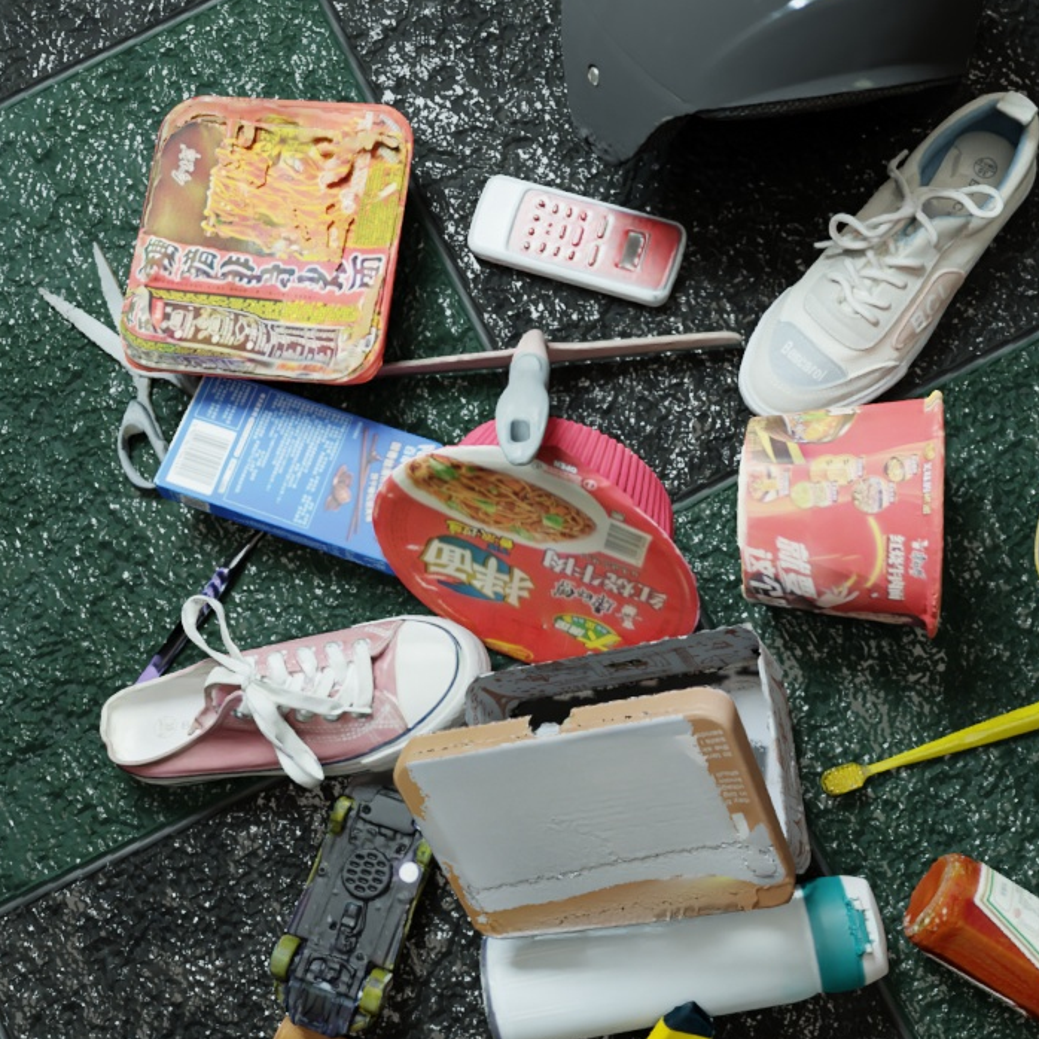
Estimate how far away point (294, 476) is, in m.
0.830
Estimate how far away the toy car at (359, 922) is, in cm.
80.7
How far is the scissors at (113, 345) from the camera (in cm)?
88.7
